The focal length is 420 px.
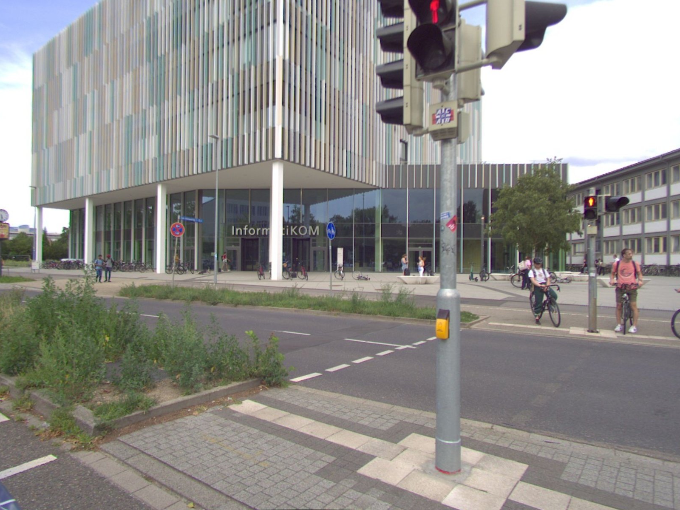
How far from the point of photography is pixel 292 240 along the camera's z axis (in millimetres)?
40449

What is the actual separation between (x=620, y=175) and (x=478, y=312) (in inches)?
1864

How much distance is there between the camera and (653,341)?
909 centimetres

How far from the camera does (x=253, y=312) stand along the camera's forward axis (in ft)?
43.0

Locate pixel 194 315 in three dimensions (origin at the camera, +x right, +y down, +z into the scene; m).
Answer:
(-4.21, 1.72, 12.05)

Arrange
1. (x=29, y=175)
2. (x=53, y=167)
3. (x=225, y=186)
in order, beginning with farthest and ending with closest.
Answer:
(x=29, y=175)
(x=53, y=167)
(x=225, y=186)

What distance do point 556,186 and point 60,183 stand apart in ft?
170

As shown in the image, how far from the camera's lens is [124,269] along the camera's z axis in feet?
138

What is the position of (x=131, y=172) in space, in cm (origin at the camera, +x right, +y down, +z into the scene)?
(-1973, -759, 3873)

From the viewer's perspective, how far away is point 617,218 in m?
50.7

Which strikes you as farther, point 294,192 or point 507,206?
point 294,192

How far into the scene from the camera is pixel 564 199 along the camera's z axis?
20.1 m

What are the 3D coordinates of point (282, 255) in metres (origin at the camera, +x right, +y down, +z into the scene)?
(-4.00, 0.03, 29.36)

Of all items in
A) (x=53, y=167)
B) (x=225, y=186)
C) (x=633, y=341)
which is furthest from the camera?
(x=53, y=167)

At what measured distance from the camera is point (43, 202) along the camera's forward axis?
167 ft

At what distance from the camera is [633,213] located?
4922 centimetres

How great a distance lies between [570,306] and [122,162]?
131 ft

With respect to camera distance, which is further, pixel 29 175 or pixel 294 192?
pixel 29 175

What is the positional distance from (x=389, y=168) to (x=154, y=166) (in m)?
21.6

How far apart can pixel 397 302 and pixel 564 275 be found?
22775 millimetres

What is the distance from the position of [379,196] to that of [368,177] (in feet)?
9.09

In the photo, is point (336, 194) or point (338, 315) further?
point (336, 194)

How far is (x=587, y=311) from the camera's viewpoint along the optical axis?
12.7m
